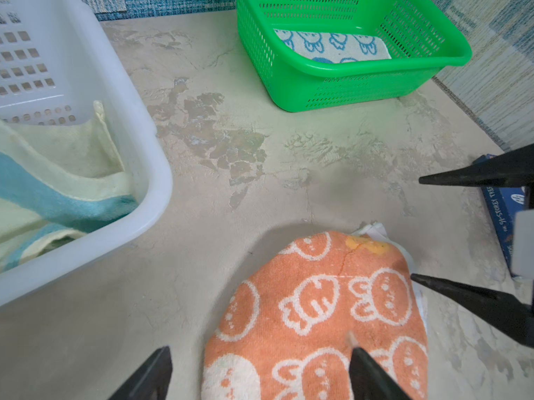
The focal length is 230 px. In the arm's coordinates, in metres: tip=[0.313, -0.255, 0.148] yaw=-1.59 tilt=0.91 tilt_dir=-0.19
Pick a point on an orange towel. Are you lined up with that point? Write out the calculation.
Orange towel: at (333, 285)
Where the gripper would land if lowered straight down: (229, 327)
Error right in the image ≈ 0.092 m
Error up in the image ≈ 0.032 m
Image right, in the arm's axes = (cos(yaw), sin(yaw)) = (cos(-1.59), sin(-1.59)) = (-0.019, -1.000)
Image up, in the arm's axes = (-sin(yaw), cos(yaw)) = (1.000, -0.019)
Move = error right × image right + error up × image up = 0.092 × (-0.019, -1.000) + 0.032 × (1.000, -0.019) = (0.030, -0.093) m
Target = tip + move = (0.313, -0.255) + (0.030, -0.093) = (0.343, -0.348) m
Distance to move = √(0.030² + (-0.093)²) = 0.098 m
Lined up (within 0.02 m)? 0.098 ≥ 0.02, so no
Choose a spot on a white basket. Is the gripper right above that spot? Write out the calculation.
White basket: at (28, 60)
Where the gripper would land if lowered straight down: (229, 327)
Error right in the image ≈ -0.214 m
Error up in the image ≈ 0.231 m
Image right, in the arm's axes = (cos(yaw), sin(yaw)) = (cos(-1.59), sin(-1.59)) = (-0.019, -1.000)
Image up, in the arm's axes = (-sin(yaw), cos(yaw)) = (1.000, -0.019)
Move = error right × image right + error up × image up = -0.214 × (-0.019, -1.000) + 0.231 × (1.000, -0.019) = (0.235, 0.210) m
Target = tip + move = (0.313, -0.255) + (0.235, 0.210) = (0.548, -0.045) m
Distance to move = √(0.235² + 0.210²) = 0.315 m
Lined up (within 0.02 m)? 0.315 ≥ 0.02, so no
